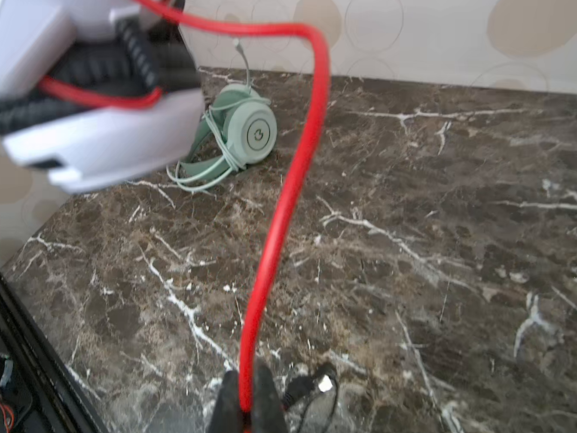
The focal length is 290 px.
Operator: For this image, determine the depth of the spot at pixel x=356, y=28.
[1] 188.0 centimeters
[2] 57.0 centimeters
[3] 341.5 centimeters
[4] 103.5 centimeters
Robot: 2
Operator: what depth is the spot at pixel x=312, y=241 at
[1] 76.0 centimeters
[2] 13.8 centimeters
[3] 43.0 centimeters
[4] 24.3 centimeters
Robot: 3
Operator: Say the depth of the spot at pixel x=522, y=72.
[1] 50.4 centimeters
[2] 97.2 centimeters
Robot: 1
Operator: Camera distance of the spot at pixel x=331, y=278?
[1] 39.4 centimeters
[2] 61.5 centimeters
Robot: 1
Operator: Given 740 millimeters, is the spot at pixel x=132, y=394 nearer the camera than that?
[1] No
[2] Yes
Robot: 2
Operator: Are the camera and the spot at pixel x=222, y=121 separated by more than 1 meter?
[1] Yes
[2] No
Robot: 2
